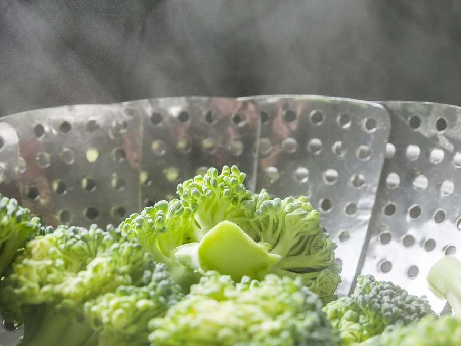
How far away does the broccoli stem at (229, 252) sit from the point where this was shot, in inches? Roughly 11.0 in.
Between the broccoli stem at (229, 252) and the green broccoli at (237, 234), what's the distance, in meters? I get 0.006 m.
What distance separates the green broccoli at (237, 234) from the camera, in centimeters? It's roughly 28.1 cm from the lens.
